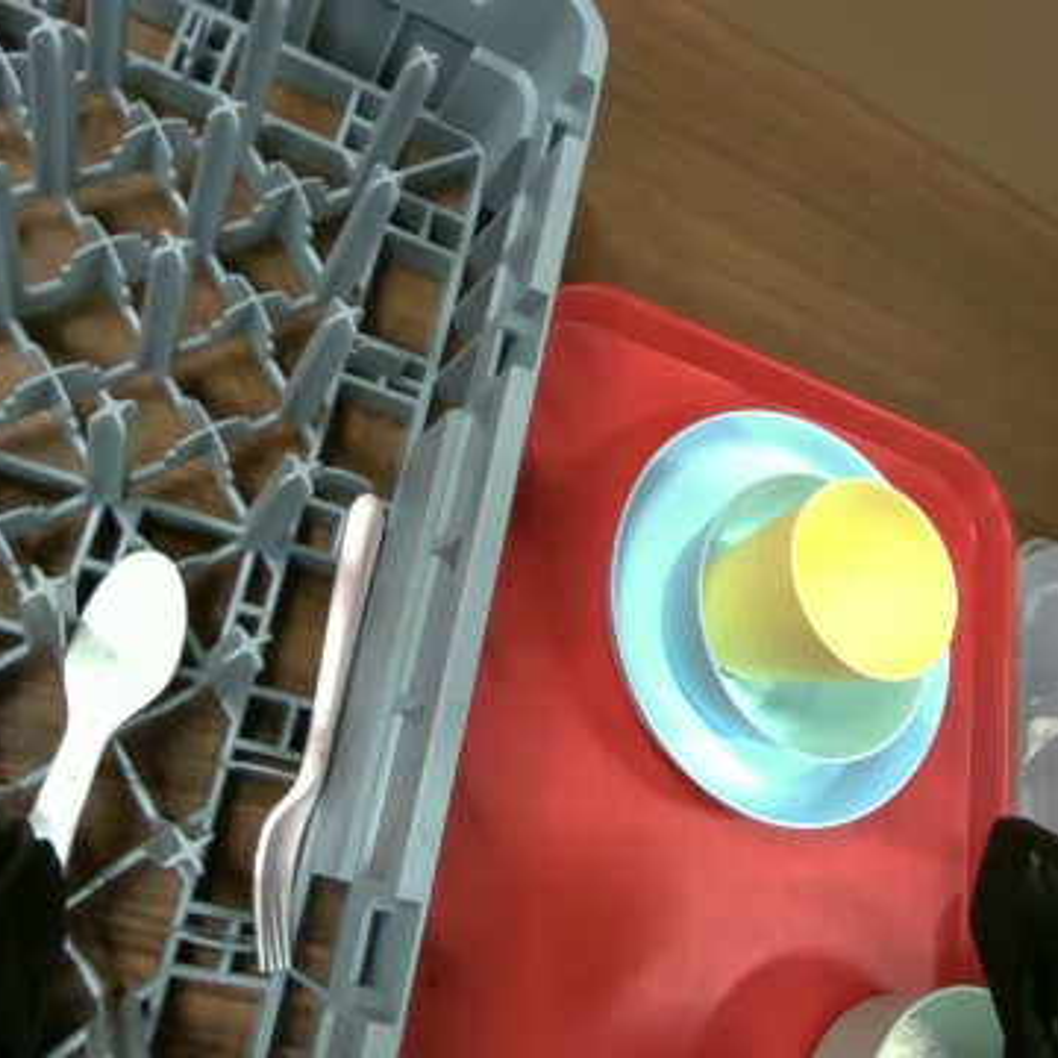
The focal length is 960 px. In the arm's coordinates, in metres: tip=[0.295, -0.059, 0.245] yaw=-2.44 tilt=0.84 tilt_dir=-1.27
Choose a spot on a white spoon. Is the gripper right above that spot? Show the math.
White spoon: at (127, 636)
Going straight down, the gripper lands at: (211, 836)
Error right in the picture ≈ -0.033 m
Error up in the picture ≈ 0.058 m
Picture right, in the arm's axes = (cos(yaw), sin(yaw)) = (cos(-2.44), sin(-2.44)) = (-0.764, -0.645)
Picture up, in the arm's axes = (-sin(yaw), cos(yaw)) = (0.645, -0.764)
Move = error right * picture right + error up * picture up = -0.033 * (-0.764, -0.645) + 0.058 * (0.645, -0.764) = (0.063, -0.023) m
Target = tip + move = (0.295, -0.059) + (0.063, -0.023) = (0.358, -0.082) m
Length of the move = sqrt(0.063^2 + (-0.023)^2) = 0.067 m
Lined up (within 0.02 m)? 0.067 >= 0.02, so no
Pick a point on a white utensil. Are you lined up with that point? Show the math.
White utensil: at (277, 847)
Going straight down, the gripper lands at: (211, 836)
Error right in the picture ≈ 0.021 m
Error up in the picture ≈ -0.003 m
Picture right, in the arm's axes = (cos(yaw), sin(yaw)) = (cos(-2.44), sin(-2.44)) = (-0.764, -0.645)
Picture up, in the arm's axes = (-sin(yaw), cos(yaw)) = (0.645, -0.764)
Move = error right * picture right + error up * picture up = 0.021 * (-0.764, -0.645) + (-0.003) * (0.645, -0.764) = (-0.018, -0.011) m
Target = tip + move = (0.295, -0.059) + (-0.018, -0.011) = (0.277, -0.070) m
Length of the move = sqrt((-0.018)^2 + (-0.011)^2) = 0.021 m
Lined up (within 0.02 m)? 0.021 >= 0.02, so no
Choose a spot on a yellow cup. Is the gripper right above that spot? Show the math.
Yellow cup: at (827, 592)
Going straight down, the gripper lands at: (211, 836)
Error right in the picture ≈ 0.193 m
Error up in the picture ≈ 0.084 m
Picture right, in the arm's axes = (cos(yaw), sin(yaw)) = (cos(-2.44), sin(-2.44)) = (-0.764, -0.645)
Picture up, in the arm's axes = (-sin(yaw), cos(yaw)) = (0.645, -0.764)
Move = error right * picture right + error up * picture up = 0.193 * (-0.764, -0.645) + 0.084 * (0.645, -0.764) = (-0.093, -0.189) m
Target = tip + move = (0.295, -0.059) + (-0.093, -0.189) = (0.202, -0.248) m
Length of the move = sqrt((-0.093)^2 + (-0.189)^2) = 0.211 m
Lined up (within 0.02 m)? 0.211 >= 0.02, so no
